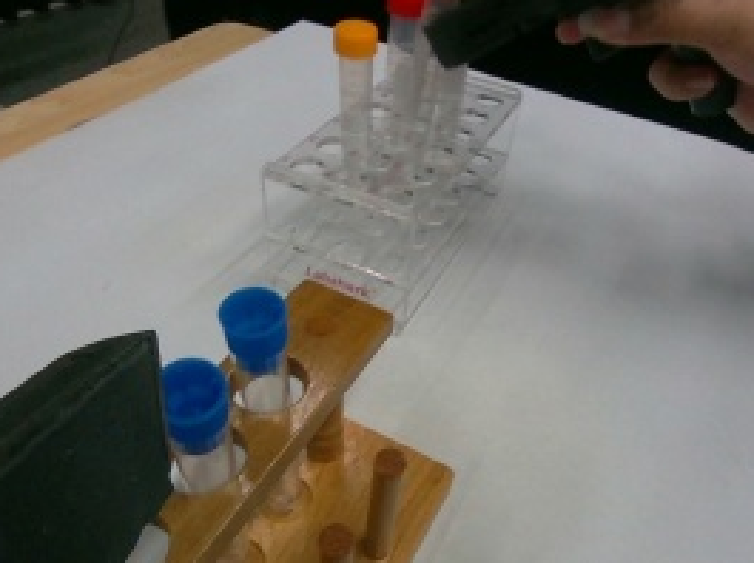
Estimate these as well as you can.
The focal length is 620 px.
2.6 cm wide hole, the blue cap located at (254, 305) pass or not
Yes
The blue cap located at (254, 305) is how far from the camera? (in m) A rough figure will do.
Approx. 0.15 m
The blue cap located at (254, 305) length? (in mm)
Approx. 21 mm
